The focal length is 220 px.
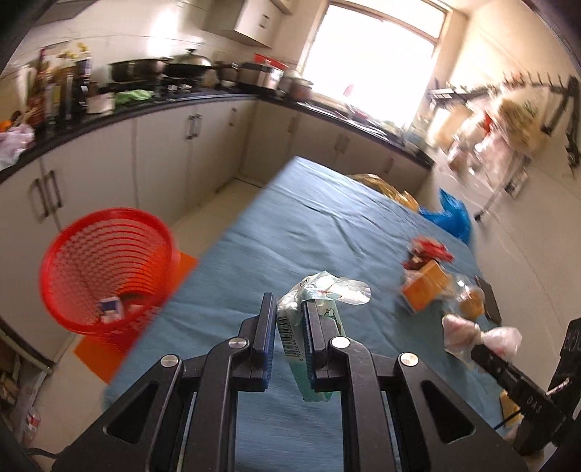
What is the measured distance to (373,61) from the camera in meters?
1.486

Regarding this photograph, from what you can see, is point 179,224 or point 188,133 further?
point 179,224

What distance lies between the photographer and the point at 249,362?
71 millimetres

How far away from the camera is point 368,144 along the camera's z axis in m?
1.460

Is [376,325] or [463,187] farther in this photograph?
[463,187]

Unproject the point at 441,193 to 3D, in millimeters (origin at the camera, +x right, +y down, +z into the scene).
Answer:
(839, -265, 1001)

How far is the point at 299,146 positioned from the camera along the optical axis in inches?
63.41

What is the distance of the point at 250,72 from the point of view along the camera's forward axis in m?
1.321

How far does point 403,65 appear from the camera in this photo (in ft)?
4.599

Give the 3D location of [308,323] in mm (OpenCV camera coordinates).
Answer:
(8, 35, 90)

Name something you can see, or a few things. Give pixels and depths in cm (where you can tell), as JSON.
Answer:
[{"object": "green tissue pack", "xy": [292, 344], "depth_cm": 10.7}, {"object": "orange mat", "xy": [109, 363]}, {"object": "blue tablecloth", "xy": [291, 225], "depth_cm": 37.5}]

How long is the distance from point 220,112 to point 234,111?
182mm

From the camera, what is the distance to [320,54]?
158.3cm

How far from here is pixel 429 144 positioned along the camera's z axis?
148.7 cm

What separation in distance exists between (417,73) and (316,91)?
3.433 ft

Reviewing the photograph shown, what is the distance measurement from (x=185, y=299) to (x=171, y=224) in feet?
3.764

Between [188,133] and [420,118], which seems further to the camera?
[420,118]

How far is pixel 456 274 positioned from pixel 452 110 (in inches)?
53.55
